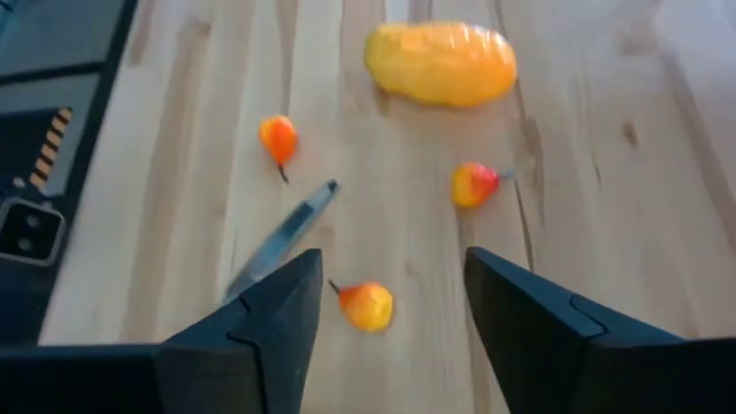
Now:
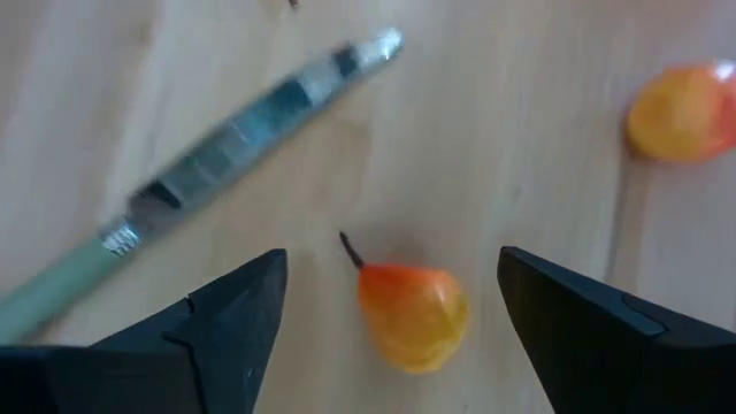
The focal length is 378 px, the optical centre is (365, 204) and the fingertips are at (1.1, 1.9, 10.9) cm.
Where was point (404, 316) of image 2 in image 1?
[358, 306]
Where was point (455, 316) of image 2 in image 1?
[381, 303]
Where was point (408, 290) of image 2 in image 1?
[360, 295]
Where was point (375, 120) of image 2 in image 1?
[335, 221]
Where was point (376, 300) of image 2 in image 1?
[346, 303]
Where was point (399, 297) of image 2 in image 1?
[356, 299]
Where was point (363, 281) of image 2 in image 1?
[340, 297]
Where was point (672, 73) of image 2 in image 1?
[459, 168]
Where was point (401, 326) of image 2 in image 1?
[358, 311]
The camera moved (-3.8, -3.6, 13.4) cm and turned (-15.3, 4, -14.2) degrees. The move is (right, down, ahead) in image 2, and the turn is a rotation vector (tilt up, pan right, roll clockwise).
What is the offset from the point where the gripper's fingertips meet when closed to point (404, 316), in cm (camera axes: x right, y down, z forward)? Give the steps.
Match in image 1: (358, 306)
Lens distortion: small
With the camera's turn undone = (358, 306) rotated by (15.3, -4, 14.2) degrees = (320, 196)
Shift in y = 196 − 316 = -120 px
Pixels from centre = 196 − 204 = -8 px
Depth = (focal length × move down − pixels from centre × move ahead) ÷ shift = (378 × (-3.6) − (-8) × 13.4) ÷ (-120) = (-1360.8 − (-107.2)) ÷ (-120) = -1253.6 ÷ (-120) = 10.4 cm
Right of the camera = (x − centre x) × depth ÷ focal length = (404 − 365) × 10.4 ÷ 378 = 1.1 cm
Down from the camera = (y − centre y) × depth ÷ focal length = (316 − 204) × 10.4 ÷ 378 = 3.1 cm
From the fingertips = (right, down, depth) − fingertips = (1.1, 3.1, 10.4) − (1.1, 1.9, 10.9) = (0.0, 1.2, -0.5) cm
Would closing now pinch that exact spot? yes
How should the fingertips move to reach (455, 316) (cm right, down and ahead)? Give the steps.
Match in image 1: (381, 303)
Lens distortion: small
With the camera's turn undone = (381, 303) rotated by (15.3, -4, 14.2) degrees = (343, 199)
Shift in y = 199 − 316 = -117 px
Pixels from centre = 199 − 204 = -5 px
Depth = (focal length × move down − pixels from centre × move ahead) ÷ shift = (378 × (-3.6) − (-5) × 13.4) ÷ (-117) = (-1360.8 − (-67)) ÷ (-117) = -1293.8 ÷ (-117) = 11.1 cm
Right of the camera = (x − centre x) × depth ÷ focal length = (455 − 365) × 11.1 ÷ 378 = 2.6 cm
Down from the camera = (y − centre y) × depth ÷ focal length = (316 − 204) × 11.1 ÷ 378 = 3.3 cm
From the fingertips = (right, down, depth) − fingertips = (2.6, 3.3, 11.1) − (1.1, 1.9, 10.9) = (1.5, 1.4, 0.2) cm
Would closing now pinch that exact spot? maybe
